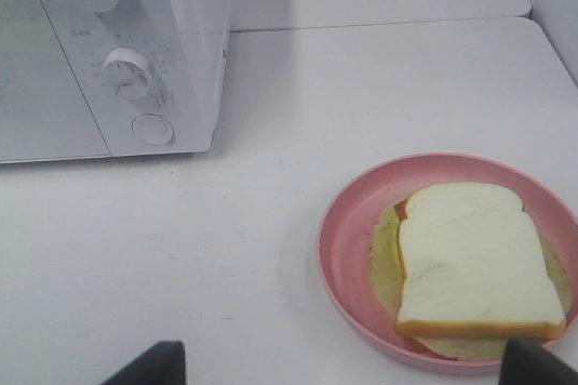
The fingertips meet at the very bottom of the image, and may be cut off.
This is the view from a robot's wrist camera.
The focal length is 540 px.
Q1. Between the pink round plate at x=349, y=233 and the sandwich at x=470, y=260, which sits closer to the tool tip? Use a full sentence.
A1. Of the two candidates, the pink round plate at x=349, y=233 and the sandwich at x=470, y=260, the one nearest the TCP is the sandwich.

